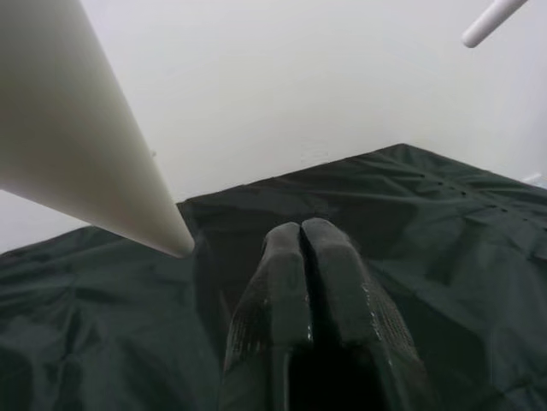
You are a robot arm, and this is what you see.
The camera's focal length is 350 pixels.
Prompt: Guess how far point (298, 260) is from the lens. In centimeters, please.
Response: Its depth is about 7.1 cm.

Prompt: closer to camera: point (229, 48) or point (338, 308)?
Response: Point (338, 308) is nearer the lens.

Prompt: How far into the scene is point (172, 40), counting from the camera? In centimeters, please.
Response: Depth: 44.1 cm.

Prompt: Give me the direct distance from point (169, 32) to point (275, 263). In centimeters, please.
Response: Approximately 44.8 cm.

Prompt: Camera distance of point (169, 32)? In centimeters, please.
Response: I'd say 43.3 cm.

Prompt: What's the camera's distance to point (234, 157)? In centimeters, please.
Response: Point (234, 157) sits about 54.9 cm away.

